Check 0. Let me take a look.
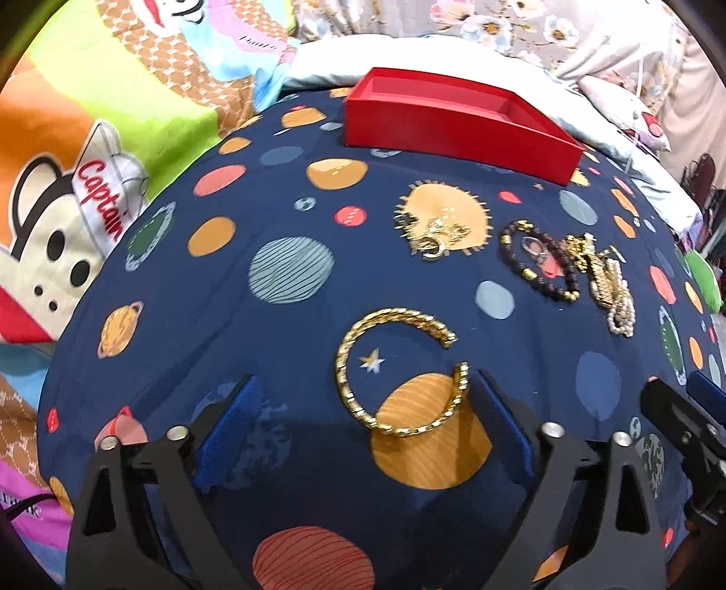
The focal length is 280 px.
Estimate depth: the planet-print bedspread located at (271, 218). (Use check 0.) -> 17.8 cm
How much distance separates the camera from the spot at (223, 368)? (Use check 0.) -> 11.7 cm
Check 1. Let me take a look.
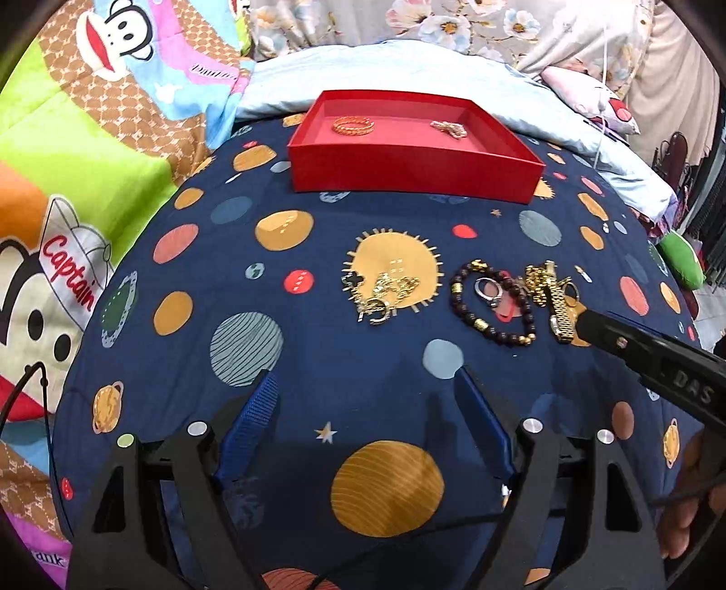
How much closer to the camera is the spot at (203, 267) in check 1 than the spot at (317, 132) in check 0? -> 7.5 cm
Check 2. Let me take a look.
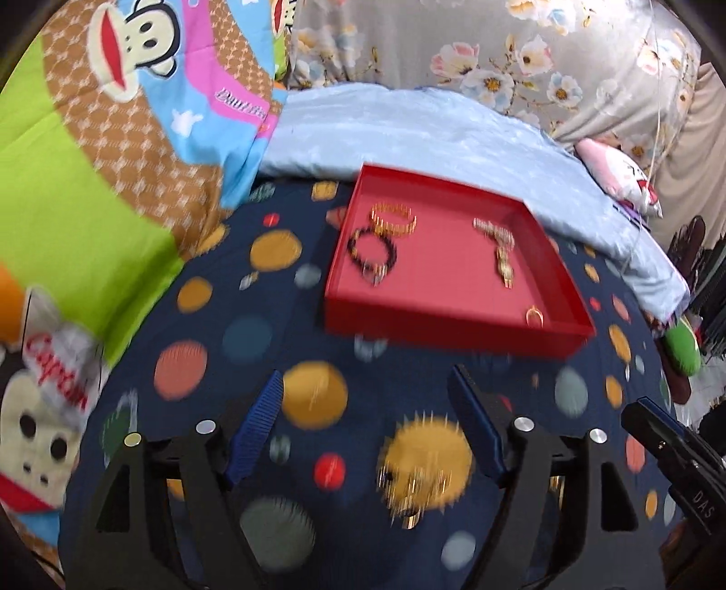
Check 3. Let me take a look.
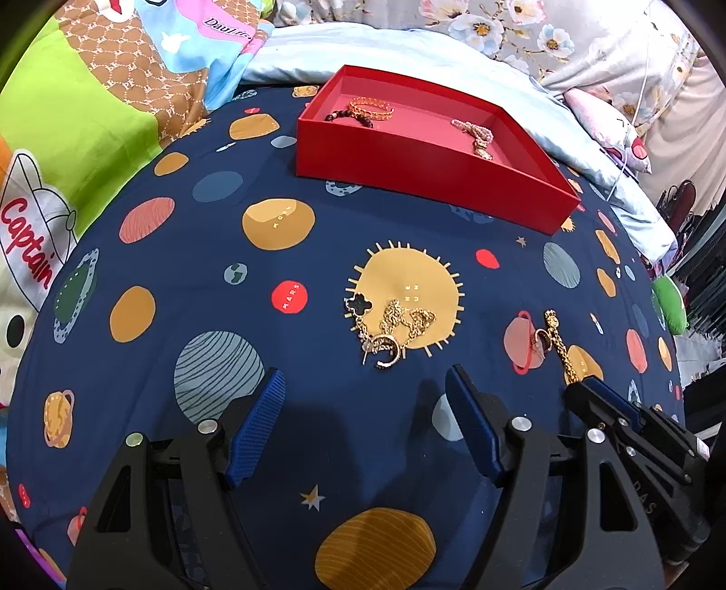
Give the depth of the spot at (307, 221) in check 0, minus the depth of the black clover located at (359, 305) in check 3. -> 2.6 cm
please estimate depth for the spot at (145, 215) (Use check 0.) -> 18.9 cm
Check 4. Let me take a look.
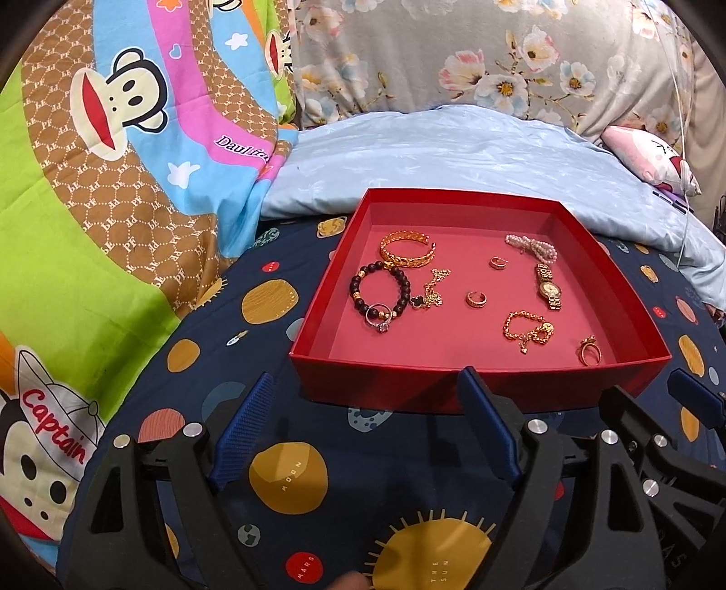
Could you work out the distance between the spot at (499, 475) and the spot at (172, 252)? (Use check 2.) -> 31.3 cm
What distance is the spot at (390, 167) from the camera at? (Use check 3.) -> 18.7 cm
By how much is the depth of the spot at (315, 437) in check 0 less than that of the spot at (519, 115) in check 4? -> 70.0 cm
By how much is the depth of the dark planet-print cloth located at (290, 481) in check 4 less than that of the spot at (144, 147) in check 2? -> 9.1 cm
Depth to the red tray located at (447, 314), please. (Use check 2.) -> 18.5 cm
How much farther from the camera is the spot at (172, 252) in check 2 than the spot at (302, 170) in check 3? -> 4.7 cm
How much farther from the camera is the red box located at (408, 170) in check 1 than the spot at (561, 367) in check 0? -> 10.5 cm
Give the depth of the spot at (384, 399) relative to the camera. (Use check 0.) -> 11.4 cm
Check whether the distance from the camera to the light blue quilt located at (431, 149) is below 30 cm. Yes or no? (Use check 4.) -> No
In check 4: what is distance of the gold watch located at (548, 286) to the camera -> 21.7 cm
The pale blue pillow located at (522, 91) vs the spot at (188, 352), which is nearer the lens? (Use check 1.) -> The spot at (188, 352)
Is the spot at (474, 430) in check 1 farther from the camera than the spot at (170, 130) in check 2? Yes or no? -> No
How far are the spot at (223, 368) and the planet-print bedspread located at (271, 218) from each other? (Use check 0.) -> 10.6 cm
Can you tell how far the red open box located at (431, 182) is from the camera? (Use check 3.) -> 19.4 cm
